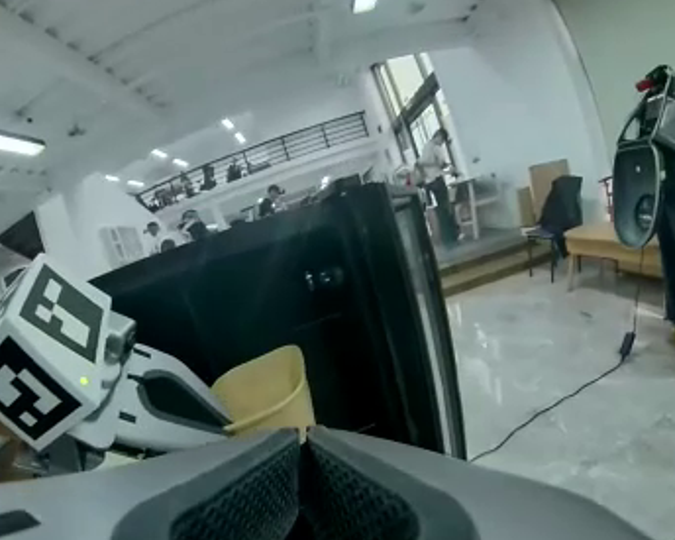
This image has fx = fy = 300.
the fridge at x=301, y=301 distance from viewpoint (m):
0.460
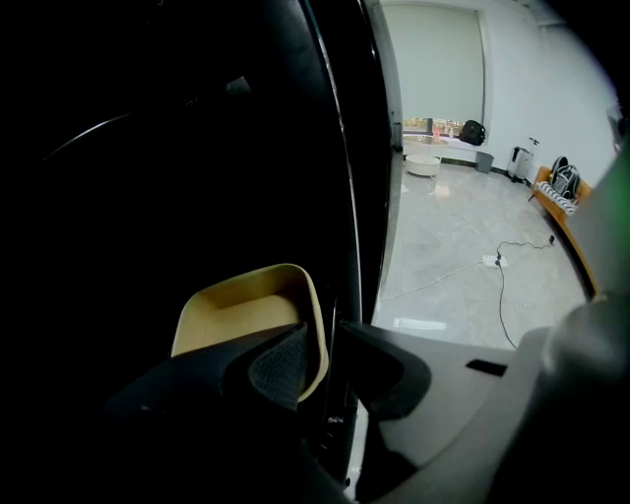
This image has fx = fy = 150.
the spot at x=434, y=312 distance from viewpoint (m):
0.669
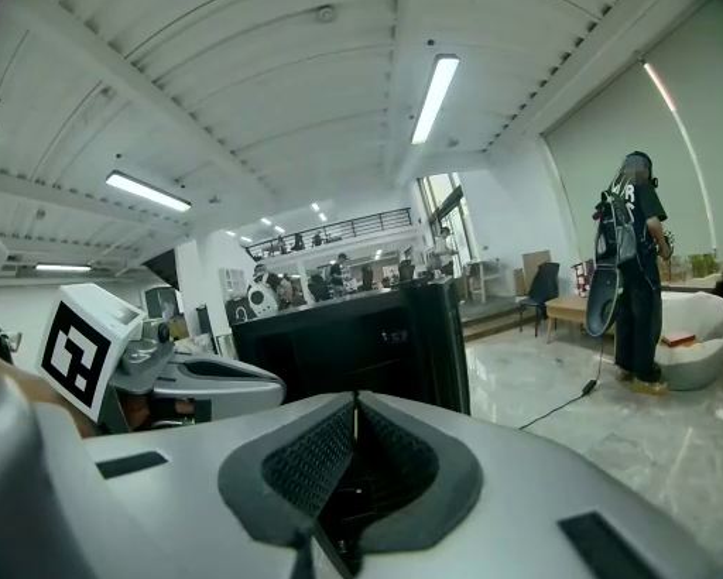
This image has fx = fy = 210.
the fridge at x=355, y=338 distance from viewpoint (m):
0.501
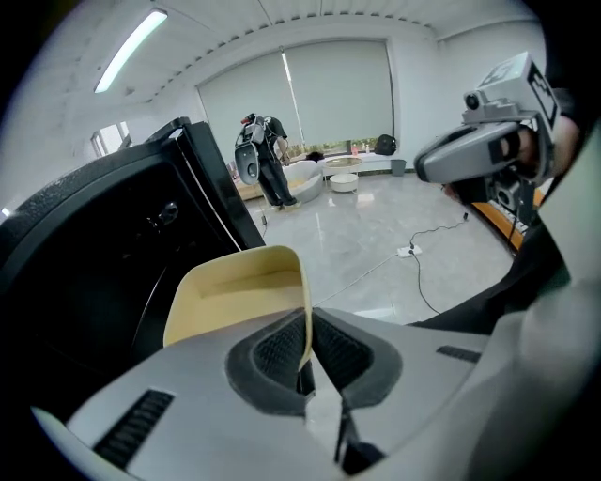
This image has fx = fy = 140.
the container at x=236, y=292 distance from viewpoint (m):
0.151
